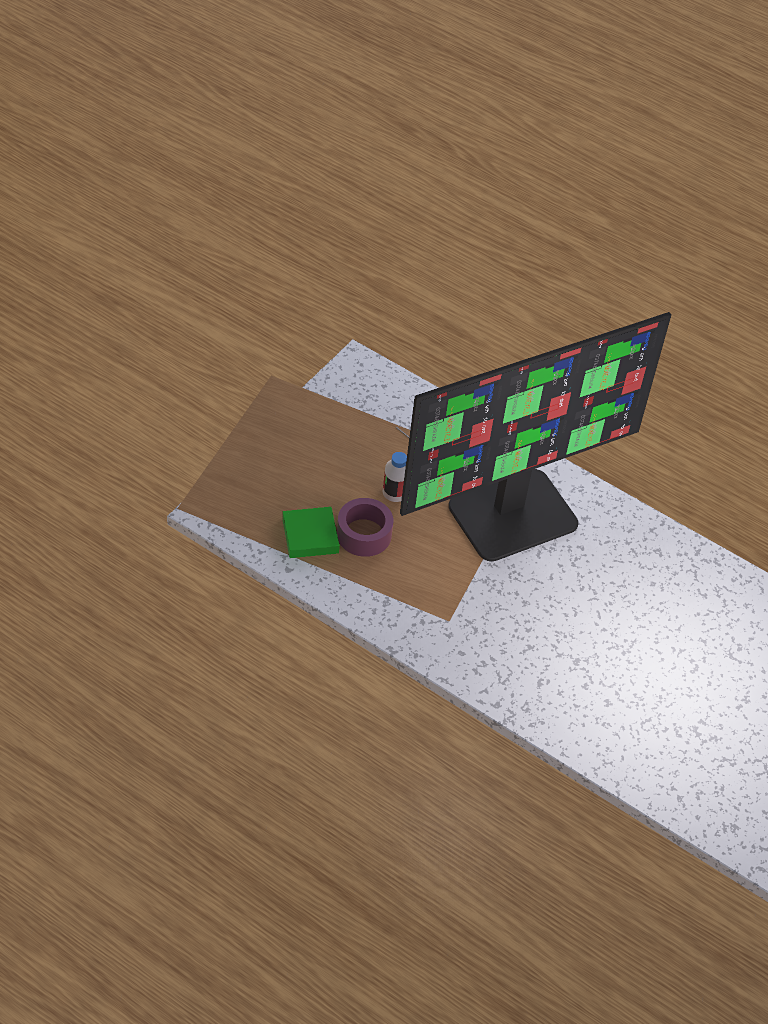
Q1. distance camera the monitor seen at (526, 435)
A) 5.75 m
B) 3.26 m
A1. B

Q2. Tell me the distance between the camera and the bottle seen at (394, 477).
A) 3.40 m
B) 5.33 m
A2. A

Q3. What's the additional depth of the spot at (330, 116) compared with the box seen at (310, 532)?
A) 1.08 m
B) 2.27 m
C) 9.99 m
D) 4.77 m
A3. B

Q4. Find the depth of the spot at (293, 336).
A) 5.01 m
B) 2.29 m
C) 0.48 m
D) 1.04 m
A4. A

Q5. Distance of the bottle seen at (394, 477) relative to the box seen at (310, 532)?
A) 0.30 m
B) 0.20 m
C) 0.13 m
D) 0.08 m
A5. B

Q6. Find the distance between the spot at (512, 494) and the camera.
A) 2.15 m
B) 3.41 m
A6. B

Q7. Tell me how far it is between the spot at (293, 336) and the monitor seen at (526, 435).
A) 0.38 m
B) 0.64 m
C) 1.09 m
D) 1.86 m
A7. D

